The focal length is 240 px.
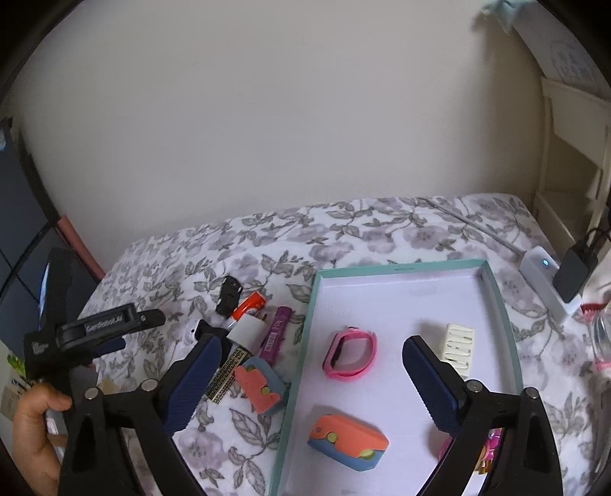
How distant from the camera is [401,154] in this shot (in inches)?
15.44

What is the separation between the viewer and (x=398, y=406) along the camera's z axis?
188 mm

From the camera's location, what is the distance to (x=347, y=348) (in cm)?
25.0

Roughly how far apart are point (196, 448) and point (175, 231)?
0.643 metres

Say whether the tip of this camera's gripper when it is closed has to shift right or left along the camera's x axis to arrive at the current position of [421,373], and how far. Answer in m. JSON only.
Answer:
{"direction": "right", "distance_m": 0.046}

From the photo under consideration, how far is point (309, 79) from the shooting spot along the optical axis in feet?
1.077

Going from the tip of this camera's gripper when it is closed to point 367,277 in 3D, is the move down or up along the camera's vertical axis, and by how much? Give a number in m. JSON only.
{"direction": "up", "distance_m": 0.026}

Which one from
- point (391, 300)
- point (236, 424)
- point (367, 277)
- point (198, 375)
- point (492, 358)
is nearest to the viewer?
point (198, 375)

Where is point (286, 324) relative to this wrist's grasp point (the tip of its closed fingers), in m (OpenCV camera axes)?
(-0.031, 0.037, 0.174)

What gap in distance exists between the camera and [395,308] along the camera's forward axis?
0.268m

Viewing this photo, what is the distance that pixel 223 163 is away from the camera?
48.6cm

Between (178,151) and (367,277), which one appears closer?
(367,277)

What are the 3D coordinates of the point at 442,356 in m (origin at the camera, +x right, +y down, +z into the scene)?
(0.113, 0.075, 0.169)

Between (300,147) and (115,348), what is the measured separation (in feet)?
1.547

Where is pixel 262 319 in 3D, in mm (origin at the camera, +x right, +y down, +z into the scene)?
(-65, 69, 312)

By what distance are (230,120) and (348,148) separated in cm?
26.0

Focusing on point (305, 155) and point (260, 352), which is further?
point (305, 155)

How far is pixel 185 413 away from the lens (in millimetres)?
65

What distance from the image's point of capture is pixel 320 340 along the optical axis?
269 millimetres

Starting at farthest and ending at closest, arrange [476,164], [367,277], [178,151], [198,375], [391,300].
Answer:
[178,151]
[476,164]
[367,277]
[391,300]
[198,375]

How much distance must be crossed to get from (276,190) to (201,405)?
0.446 metres

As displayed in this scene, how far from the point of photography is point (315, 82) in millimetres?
330

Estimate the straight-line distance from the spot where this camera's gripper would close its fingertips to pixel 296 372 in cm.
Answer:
11.8

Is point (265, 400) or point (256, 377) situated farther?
point (256, 377)

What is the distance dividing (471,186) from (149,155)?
815 millimetres

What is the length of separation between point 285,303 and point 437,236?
254 mm

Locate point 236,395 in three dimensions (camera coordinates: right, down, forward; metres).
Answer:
(-0.089, 0.153, 0.246)
